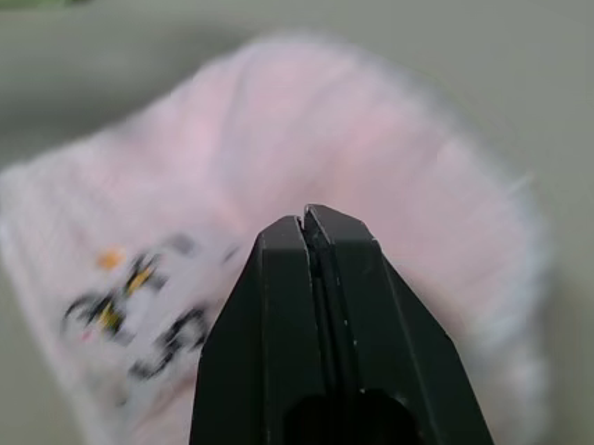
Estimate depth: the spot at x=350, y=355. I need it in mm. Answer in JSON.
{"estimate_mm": 63}
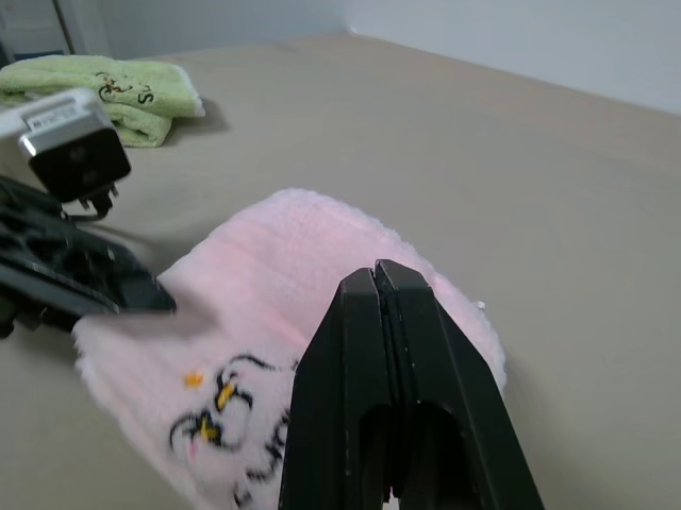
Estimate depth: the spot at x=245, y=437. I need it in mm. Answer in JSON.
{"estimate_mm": 127}
